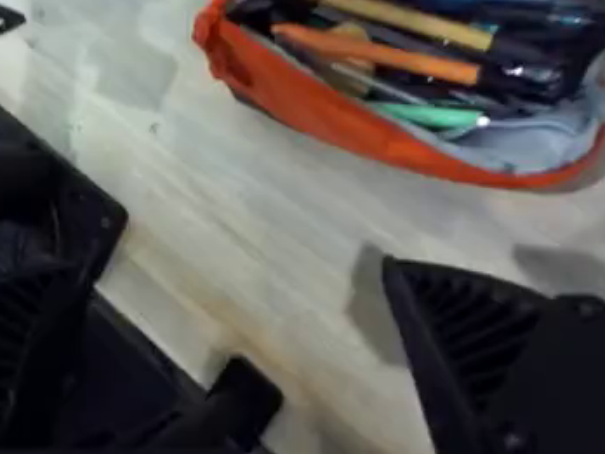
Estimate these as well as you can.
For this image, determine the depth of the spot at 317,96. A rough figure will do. 31 cm.
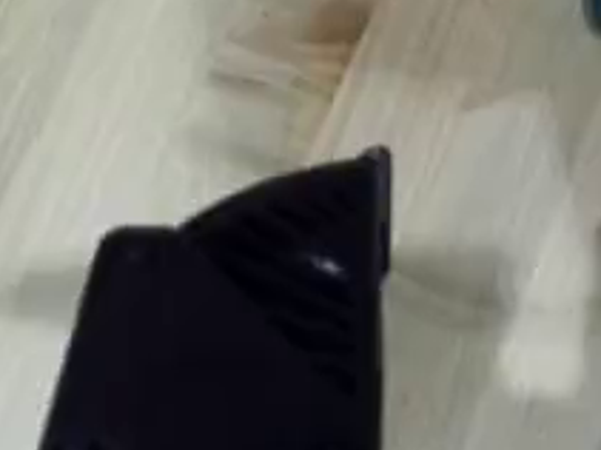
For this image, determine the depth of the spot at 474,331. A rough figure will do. 37 cm.
